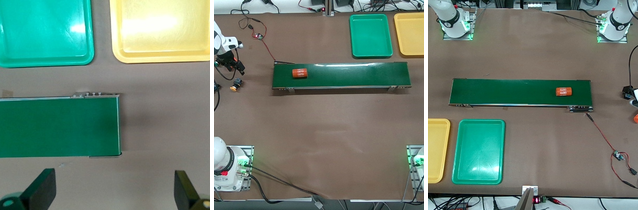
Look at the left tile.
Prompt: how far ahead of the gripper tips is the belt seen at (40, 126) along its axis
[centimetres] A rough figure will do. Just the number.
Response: 33

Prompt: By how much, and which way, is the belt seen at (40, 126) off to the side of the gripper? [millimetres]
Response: 205 left

